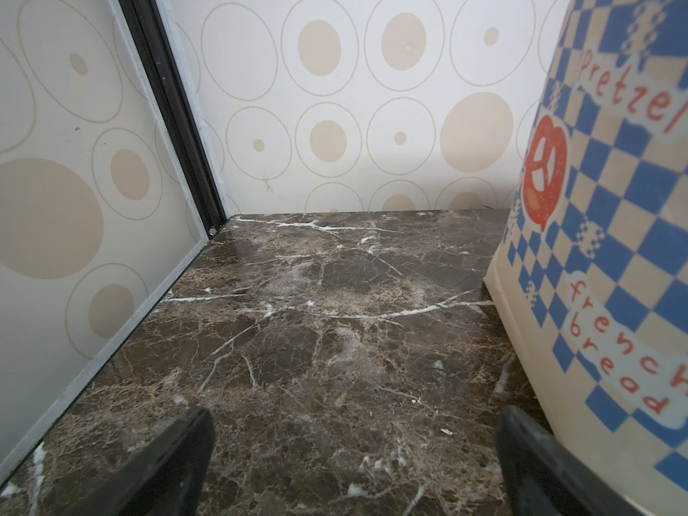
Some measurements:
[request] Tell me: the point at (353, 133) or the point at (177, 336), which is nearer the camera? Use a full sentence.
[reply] In this photo, of the point at (353, 133) and the point at (177, 336), the one closer to the camera is the point at (177, 336).
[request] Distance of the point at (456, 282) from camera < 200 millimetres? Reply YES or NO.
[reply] NO.
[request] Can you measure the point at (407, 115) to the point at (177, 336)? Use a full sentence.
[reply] The estimated distance from the point at (177, 336) to the point at (407, 115) is 395 millimetres.
